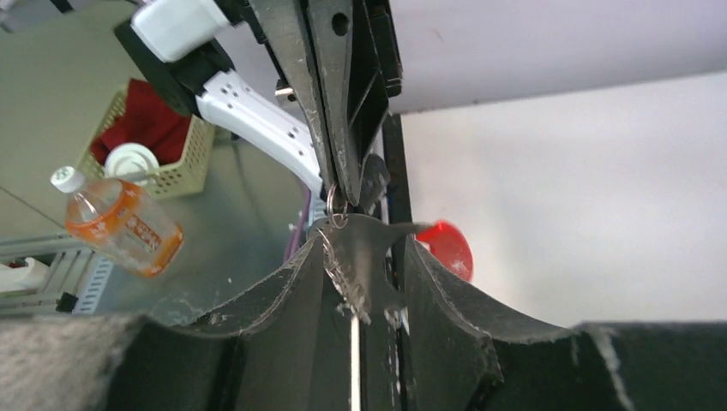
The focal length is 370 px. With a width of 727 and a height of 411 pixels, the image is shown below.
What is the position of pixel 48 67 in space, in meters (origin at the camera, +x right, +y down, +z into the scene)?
(-0.744, -0.324, 0.855)

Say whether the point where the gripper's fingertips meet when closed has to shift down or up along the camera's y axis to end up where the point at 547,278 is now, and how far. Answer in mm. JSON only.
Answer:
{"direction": "down", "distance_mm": 80}

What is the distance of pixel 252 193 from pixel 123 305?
0.855 ft

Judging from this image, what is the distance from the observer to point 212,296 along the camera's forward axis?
0.543m

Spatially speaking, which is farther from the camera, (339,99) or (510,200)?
(510,200)

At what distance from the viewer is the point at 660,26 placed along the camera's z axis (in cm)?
64.4

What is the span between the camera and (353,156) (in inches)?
7.12

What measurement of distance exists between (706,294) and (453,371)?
557 millimetres

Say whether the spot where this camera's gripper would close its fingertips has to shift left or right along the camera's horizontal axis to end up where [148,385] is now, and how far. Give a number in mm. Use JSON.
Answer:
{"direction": "left", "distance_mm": 19}

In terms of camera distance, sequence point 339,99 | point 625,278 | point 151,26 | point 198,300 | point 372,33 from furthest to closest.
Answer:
point 198,300 → point 625,278 → point 151,26 → point 372,33 → point 339,99

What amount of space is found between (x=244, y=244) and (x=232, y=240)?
0.081 feet

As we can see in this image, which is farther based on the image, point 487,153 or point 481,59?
point 481,59

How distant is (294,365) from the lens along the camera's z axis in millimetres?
84

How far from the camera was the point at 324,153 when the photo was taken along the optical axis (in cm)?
17.2

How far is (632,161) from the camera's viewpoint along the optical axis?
0.570m

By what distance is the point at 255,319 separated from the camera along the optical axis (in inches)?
2.88

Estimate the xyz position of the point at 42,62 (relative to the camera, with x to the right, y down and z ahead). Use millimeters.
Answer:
(-757, -335, 854)

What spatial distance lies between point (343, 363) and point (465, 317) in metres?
0.426

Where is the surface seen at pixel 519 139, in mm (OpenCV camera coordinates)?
(262, -113, 633)

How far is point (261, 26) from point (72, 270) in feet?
2.178

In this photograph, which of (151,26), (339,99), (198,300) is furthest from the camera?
(198,300)

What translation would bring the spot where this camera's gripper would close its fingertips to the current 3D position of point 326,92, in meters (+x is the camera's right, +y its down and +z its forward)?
(-0.017, -0.069, 0.020)

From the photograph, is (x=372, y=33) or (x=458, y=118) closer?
(x=372, y=33)

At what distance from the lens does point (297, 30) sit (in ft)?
0.541

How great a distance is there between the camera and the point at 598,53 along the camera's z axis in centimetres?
68.4

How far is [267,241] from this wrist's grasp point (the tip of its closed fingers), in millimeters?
465

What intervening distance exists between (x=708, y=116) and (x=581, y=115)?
18.7 cm
